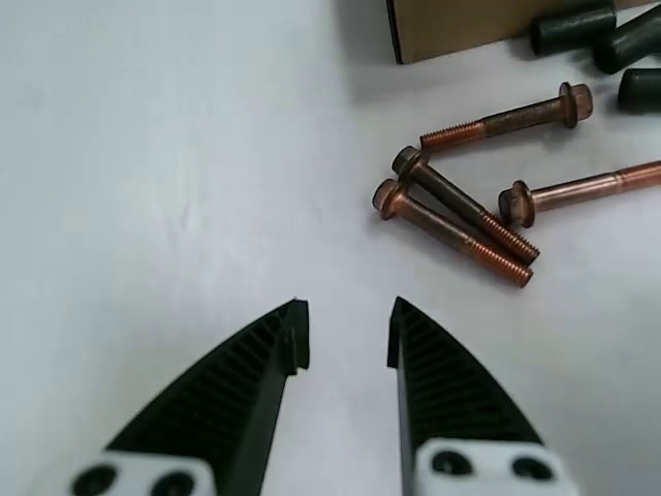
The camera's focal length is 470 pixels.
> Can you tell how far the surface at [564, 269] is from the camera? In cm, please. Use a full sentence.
The estimated depth of the surface at [564, 269] from the camera is 19.3 centimeters.
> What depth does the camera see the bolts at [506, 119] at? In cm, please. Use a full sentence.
Relative to the camera, the bolts at [506, 119] sits at a depth of 21.0 centimeters.
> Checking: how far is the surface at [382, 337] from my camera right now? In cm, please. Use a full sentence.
The range from the camera to the surface at [382, 337] is 20.1 centimeters.
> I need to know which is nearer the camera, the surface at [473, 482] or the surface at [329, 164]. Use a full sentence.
Measured from the camera, the closer of the surface at [473, 482] and the surface at [329, 164] is the surface at [473, 482].
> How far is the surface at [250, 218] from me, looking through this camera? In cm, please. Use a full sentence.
Measured from the camera, the surface at [250, 218] is 23.9 centimeters away.
